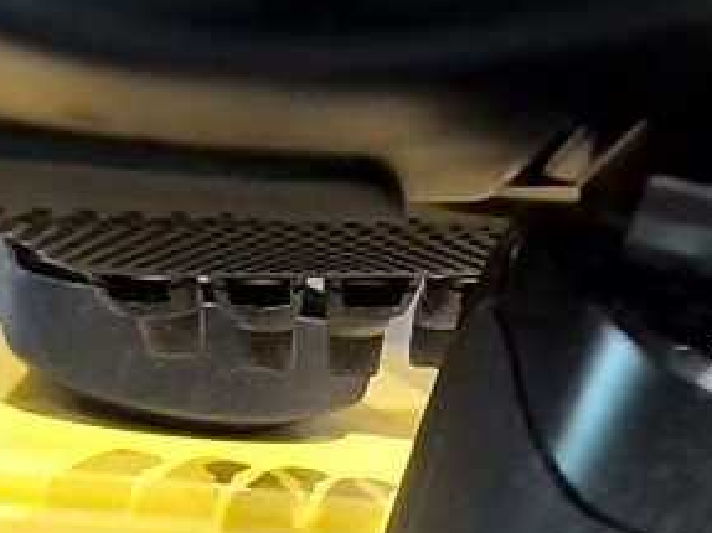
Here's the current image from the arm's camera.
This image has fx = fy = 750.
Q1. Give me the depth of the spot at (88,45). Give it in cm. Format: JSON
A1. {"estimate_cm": 5.4}

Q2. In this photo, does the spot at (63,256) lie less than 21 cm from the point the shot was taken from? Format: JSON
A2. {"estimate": true}

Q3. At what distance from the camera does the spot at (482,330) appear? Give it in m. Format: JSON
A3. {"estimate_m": 0.067}

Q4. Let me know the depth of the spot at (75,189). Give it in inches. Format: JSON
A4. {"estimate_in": 2.6}

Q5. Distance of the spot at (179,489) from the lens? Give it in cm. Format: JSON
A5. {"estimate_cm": 19.1}

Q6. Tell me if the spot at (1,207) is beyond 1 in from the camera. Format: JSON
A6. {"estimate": true}

